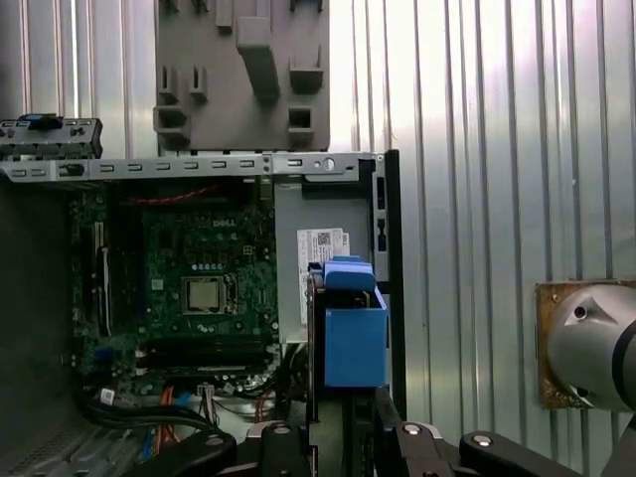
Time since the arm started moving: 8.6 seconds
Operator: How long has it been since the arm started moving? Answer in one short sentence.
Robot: It has been 8.6 seconds since the arm started moving.
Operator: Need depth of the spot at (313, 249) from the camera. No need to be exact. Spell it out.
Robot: thirty-two centimetres
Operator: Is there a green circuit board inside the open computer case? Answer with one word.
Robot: Yes
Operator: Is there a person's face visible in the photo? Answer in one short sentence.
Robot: No, there is no person's face visible.
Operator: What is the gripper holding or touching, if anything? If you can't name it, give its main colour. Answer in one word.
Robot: Blue
